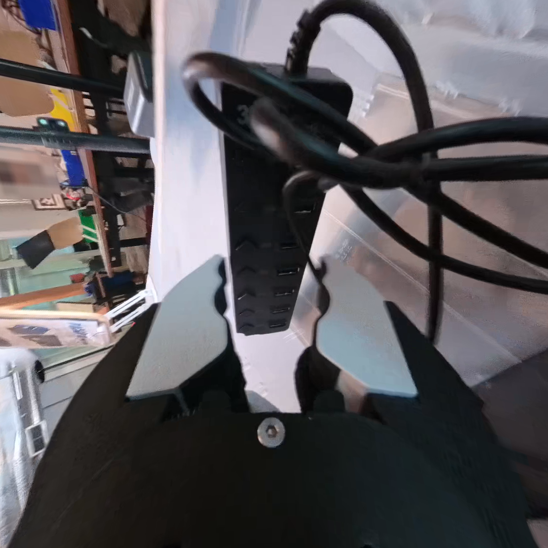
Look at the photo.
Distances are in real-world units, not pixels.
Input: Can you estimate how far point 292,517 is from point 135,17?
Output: 341 centimetres.
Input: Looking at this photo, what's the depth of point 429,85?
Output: 10 centimetres.
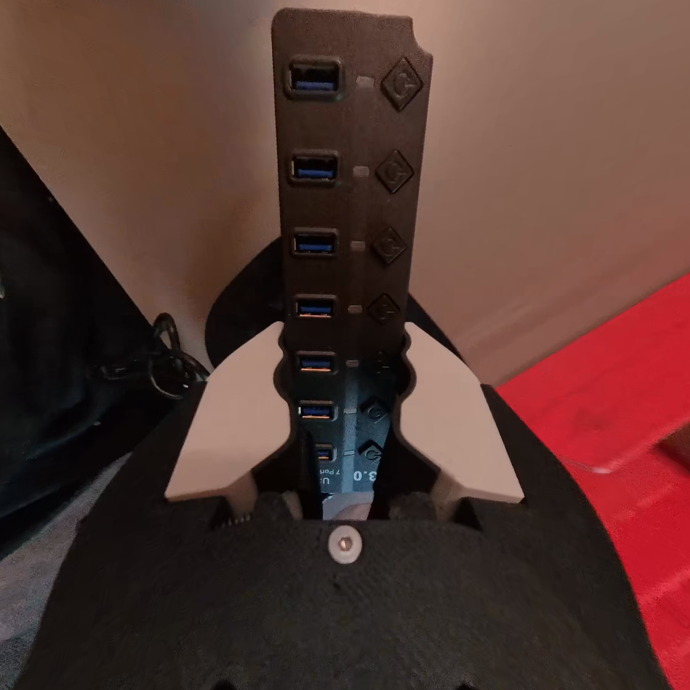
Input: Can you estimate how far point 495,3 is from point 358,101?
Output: 18 centimetres.
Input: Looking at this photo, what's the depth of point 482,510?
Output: 6 centimetres.
